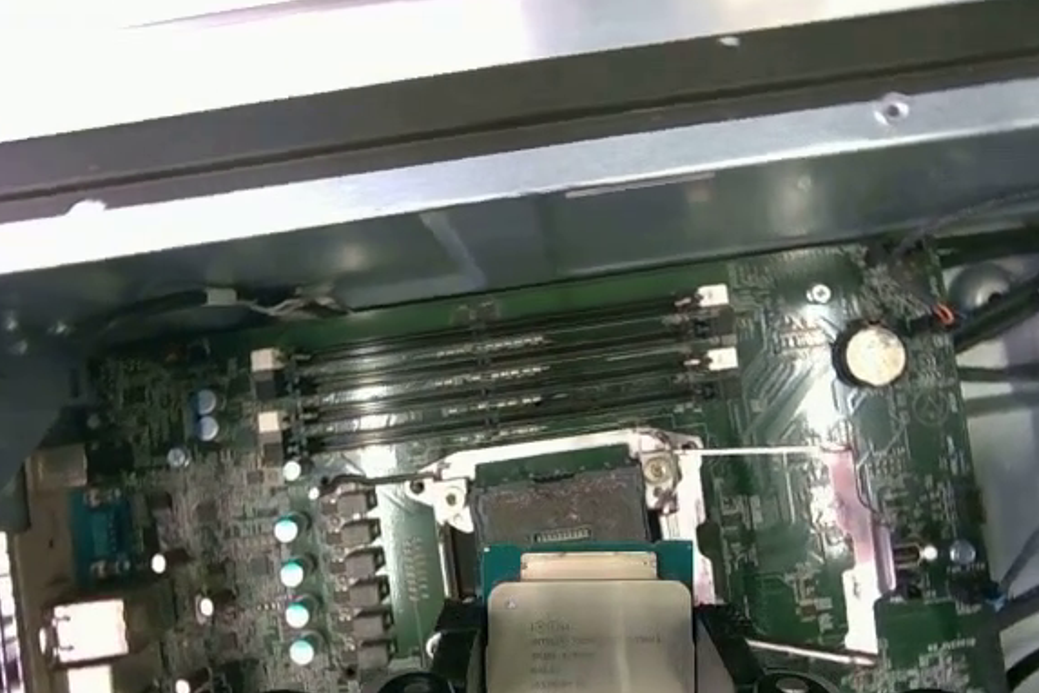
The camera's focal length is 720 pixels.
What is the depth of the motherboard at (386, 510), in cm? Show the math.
True span ≈ 30.9 cm
Edges: (69, 533), (970, 469)
Span in pixels = √((970 − 69)² + (533 − 469)²) = 903 px
Depth = focal length × true span ÷ span in pixels = 720 × 30.9 ÷ 903 = 24.6 cm
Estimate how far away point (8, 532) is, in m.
0.214
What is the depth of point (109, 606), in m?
0.221
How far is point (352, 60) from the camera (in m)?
0.275
